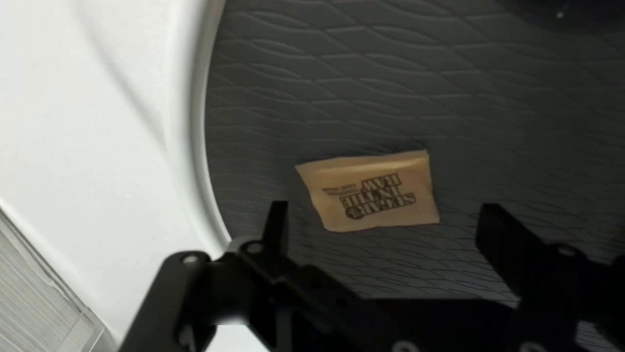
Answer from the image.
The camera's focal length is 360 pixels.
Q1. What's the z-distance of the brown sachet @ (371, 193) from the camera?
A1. around 7.1 in

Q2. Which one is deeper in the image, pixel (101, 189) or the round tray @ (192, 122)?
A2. pixel (101, 189)

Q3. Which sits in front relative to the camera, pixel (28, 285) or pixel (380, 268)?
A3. pixel (380, 268)

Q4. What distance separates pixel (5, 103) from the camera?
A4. around 7.9 in

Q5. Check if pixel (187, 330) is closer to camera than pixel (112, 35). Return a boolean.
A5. true

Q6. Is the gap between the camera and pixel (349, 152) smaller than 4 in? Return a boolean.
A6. false

